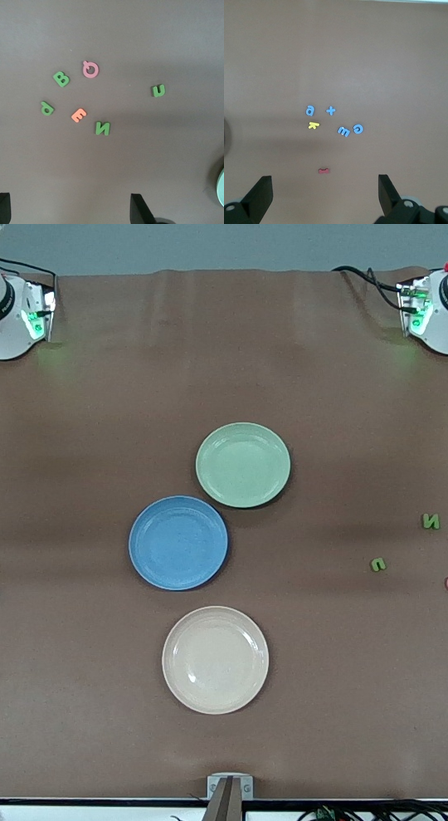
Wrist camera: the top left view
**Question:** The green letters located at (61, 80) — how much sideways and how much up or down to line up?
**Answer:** To face the green letters located at (61, 80) head-on, the hand should translate 3.8 cm left and 14.2 cm up.

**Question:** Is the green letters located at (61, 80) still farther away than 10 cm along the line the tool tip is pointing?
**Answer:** yes

